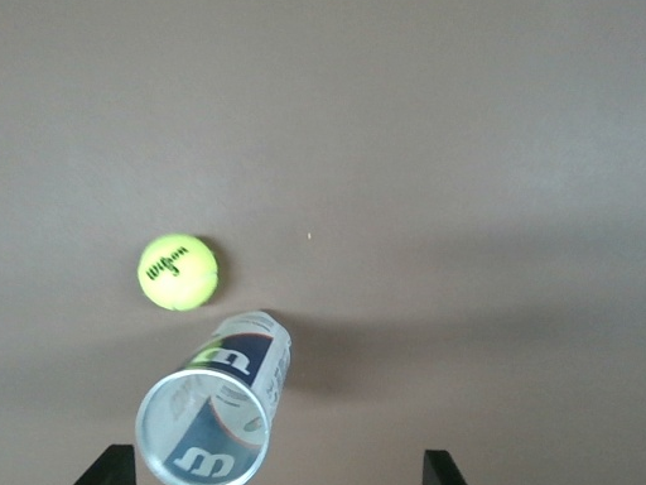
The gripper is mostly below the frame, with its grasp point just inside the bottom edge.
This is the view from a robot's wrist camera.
Along the line the hand is pointing, how far ahead of the fingertips does the can lie?
[A] 17.6 centimeters
[B] 9.9 centimeters
[A] 17.6 centimeters
How long is a straight line from the fingertips to the ball?
[A] 28.6 centimeters
[B] 45.6 centimeters
[A] 28.6 centimeters
teleop check: sideways distance from claw to the can?
[A] right 6.9 centimeters
[B] left 6.9 centimeters
[B] left 6.9 centimeters
